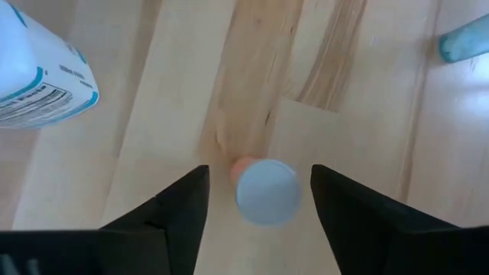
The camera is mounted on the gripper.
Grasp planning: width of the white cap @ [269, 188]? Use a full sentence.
The white cap @ [269, 188] is roughly 0.028 m across.
